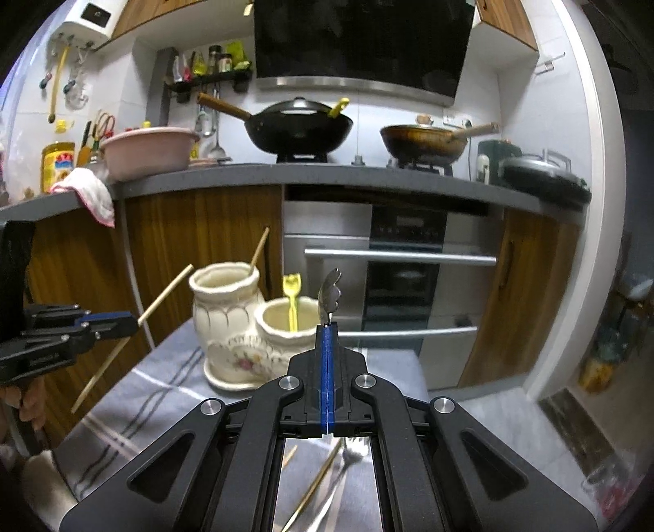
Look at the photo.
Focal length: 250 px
how far behind pixel (425, 332), depth-wise, is pixel (468, 107)?
Answer:
297 mm
How far is pixel (410, 186) located from pixel (406, 98)?
Answer:
770 mm
depth of pixel (464, 244)
Answer:
586 mm
For pixel (406, 98) and pixel (537, 205), how much farther from the camera is the first?
Answer:
412 mm
